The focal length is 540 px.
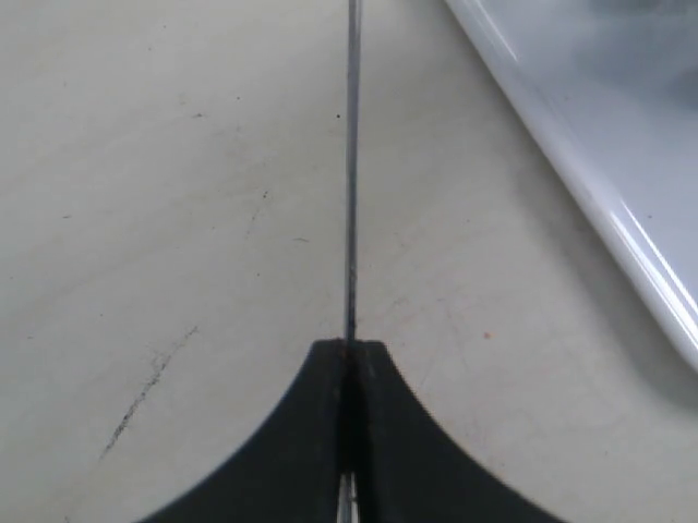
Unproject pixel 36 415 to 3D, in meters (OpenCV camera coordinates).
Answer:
(-0.137, 0.079, 0.240)

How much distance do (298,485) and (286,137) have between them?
0.21m

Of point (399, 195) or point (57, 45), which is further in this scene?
point (57, 45)

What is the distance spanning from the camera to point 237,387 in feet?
0.75

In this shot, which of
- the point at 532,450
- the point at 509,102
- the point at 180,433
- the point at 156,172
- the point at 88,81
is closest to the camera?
the point at 532,450

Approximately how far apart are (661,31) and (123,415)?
0.29 metres

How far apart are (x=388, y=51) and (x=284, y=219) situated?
0.330ft

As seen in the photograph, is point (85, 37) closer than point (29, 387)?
No

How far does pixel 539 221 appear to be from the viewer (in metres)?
0.23

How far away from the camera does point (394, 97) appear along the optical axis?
26.1 centimetres

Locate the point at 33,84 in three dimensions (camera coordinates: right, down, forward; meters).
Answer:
(-0.174, -0.085, 0.301)

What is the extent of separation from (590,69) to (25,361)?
29.0 cm

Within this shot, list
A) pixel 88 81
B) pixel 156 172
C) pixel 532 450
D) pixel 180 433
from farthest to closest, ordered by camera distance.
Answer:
1. pixel 88 81
2. pixel 156 172
3. pixel 180 433
4. pixel 532 450

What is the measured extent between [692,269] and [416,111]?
0.435ft

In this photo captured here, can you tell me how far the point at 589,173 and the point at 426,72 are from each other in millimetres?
90

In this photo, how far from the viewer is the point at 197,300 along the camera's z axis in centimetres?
24.4

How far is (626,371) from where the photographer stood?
206mm

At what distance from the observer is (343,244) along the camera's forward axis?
241 mm

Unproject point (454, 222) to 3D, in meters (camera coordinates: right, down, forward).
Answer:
(0.047, -0.006, 0.236)

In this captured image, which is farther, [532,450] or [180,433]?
[180,433]

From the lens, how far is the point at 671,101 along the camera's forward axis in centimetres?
23.4

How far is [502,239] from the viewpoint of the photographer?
0.23 meters

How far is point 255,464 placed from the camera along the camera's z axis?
7.1 cm
